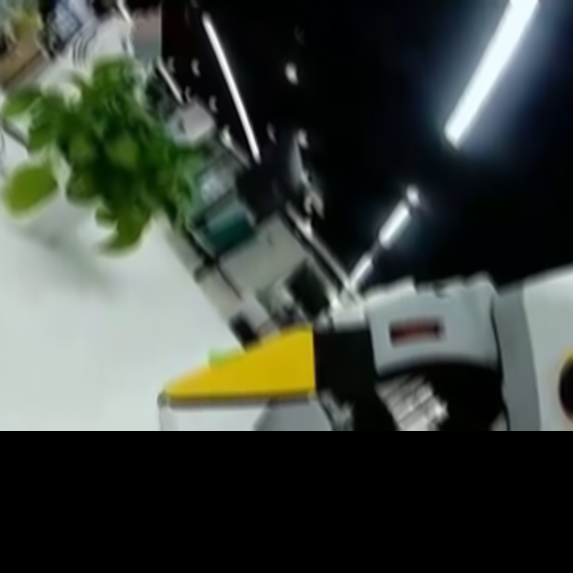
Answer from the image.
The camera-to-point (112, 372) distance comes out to 0.517 m.
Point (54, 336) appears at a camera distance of 0.441 m.
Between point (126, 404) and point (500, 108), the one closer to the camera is point (126, 404).
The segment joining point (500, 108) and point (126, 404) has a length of 3.081 m.
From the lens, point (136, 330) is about 0.722 m away.
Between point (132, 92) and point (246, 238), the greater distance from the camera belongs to point (246, 238).
